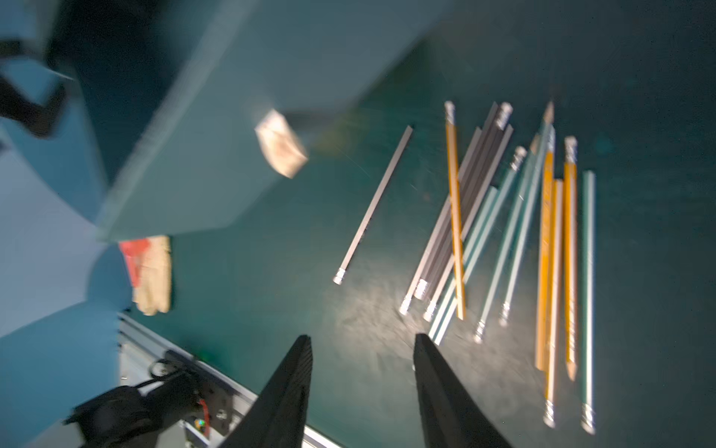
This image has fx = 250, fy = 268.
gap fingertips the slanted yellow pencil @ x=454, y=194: 0.189 meters
